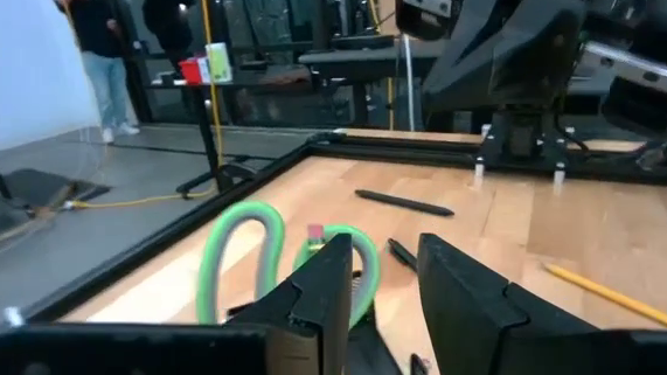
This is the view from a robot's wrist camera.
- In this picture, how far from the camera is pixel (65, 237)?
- Approximately 2.438 meters.
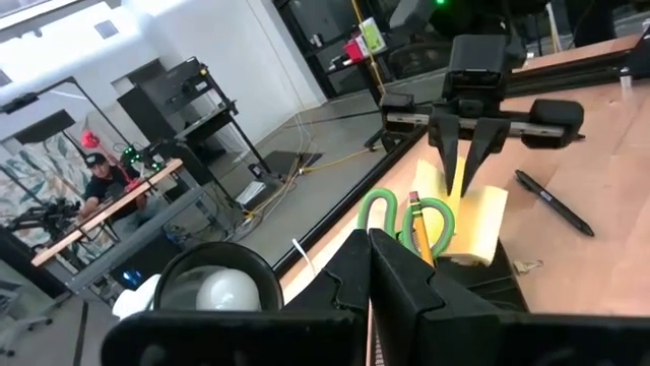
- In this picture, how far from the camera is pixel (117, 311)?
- Approximately 0.310 meters.
